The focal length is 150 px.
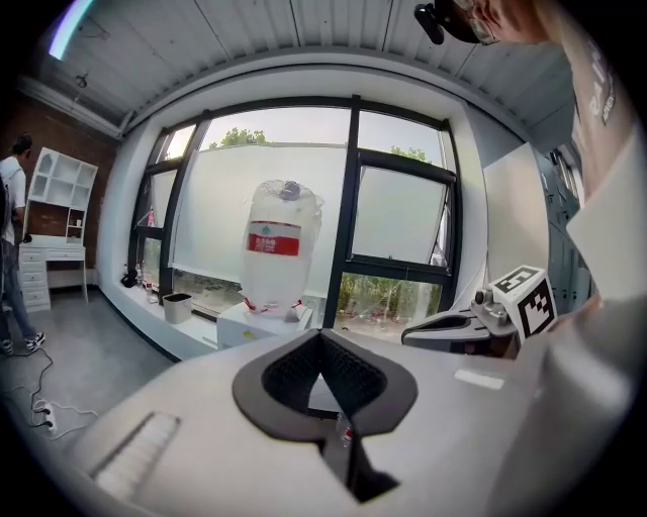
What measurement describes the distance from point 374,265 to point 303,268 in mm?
646

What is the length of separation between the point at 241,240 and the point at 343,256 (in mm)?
829

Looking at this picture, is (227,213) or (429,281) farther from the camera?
(227,213)

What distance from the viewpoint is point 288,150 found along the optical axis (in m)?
1.13

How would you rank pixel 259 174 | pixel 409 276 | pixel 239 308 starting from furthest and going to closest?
pixel 259 174, pixel 409 276, pixel 239 308

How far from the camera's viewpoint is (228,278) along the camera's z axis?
117.6cm

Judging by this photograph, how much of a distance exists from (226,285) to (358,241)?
1.18m

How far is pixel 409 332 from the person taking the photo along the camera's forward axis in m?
0.17

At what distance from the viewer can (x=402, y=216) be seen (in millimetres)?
1108

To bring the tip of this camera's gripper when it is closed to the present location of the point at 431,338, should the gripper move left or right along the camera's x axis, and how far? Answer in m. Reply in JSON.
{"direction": "right", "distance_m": 0.114}

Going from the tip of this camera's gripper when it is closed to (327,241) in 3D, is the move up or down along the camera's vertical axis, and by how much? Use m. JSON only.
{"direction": "up", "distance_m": 0.167}

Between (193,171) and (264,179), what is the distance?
3.005 feet

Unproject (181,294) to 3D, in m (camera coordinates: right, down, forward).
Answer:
(-1.249, 0.330, 1.050)

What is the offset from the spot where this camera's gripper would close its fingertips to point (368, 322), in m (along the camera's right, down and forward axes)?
(0.368, 0.484, 1.056)

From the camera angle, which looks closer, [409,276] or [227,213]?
[409,276]

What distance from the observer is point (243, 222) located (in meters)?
1.16

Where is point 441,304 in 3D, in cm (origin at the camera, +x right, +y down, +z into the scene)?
(98.0, 39.1, 104.5)

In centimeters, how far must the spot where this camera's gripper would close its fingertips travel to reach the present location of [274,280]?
38.9

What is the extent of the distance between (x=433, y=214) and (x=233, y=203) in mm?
1700

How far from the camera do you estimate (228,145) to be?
1.17 meters

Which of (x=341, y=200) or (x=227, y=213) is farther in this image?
(x=227, y=213)

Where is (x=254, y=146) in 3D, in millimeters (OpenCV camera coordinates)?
(-623, -1012, 1149)

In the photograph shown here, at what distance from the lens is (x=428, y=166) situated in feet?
3.26

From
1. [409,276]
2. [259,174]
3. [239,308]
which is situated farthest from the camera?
[259,174]

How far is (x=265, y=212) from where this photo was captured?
453 millimetres

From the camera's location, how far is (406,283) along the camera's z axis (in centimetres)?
113.9

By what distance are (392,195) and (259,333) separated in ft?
4.12
